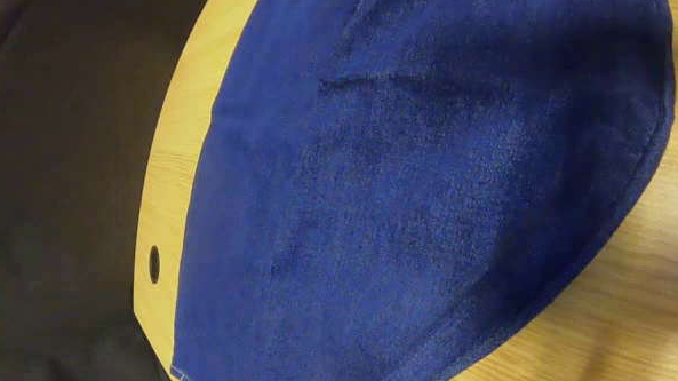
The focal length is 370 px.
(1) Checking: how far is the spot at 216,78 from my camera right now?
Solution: around 16.3 in
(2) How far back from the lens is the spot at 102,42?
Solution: around 18.3 in
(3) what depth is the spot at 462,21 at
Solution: around 6.1 in
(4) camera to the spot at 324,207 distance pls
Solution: around 8.0 in
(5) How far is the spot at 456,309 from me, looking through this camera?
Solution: around 5.4 in
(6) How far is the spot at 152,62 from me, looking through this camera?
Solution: around 21.6 in
